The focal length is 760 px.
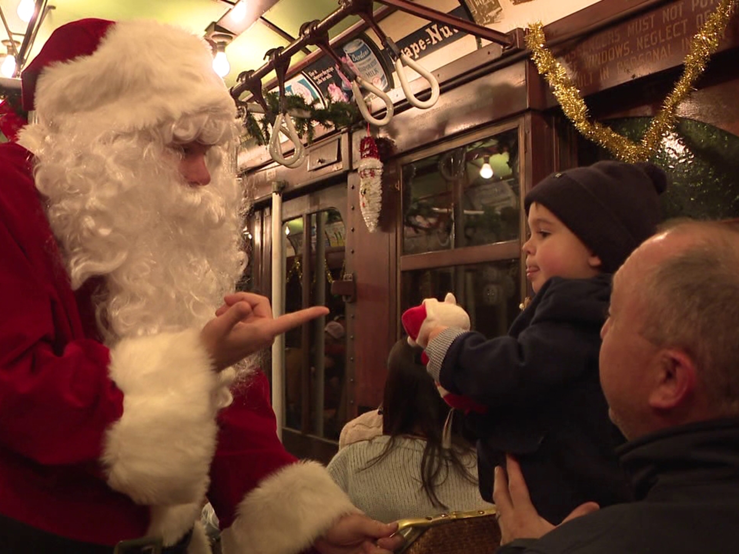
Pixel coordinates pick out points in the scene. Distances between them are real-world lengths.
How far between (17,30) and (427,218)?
95.1 inches

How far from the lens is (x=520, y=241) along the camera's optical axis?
287cm

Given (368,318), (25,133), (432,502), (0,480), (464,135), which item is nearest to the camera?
(0,480)

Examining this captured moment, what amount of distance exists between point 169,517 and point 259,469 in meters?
0.24

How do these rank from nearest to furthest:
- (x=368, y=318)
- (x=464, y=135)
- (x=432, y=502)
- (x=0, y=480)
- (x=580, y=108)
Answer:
(x=0, y=480) → (x=432, y=502) → (x=580, y=108) → (x=464, y=135) → (x=368, y=318)

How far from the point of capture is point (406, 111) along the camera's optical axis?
3.44 metres

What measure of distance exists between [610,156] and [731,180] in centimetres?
48

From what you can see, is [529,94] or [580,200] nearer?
[580,200]

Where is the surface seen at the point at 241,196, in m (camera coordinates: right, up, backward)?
(-0.28, 0.17, -1.64)

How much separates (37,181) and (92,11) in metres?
3.05

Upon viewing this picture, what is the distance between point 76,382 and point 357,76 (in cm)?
204

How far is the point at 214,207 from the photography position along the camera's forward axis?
1462 mm

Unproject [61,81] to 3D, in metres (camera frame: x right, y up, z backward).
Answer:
(-0.54, 0.34, -1.33)

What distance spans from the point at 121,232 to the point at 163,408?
14.1 inches

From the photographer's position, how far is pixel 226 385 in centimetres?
129

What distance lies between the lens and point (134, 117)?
1351mm

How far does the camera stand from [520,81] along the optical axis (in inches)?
111

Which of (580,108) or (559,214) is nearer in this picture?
(559,214)

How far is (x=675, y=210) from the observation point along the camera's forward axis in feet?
8.36

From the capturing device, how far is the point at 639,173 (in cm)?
155

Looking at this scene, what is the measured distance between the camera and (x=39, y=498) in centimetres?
110

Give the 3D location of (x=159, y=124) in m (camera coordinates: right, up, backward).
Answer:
(-0.37, 0.27, -1.35)

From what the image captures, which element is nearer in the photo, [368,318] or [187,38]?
[187,38]
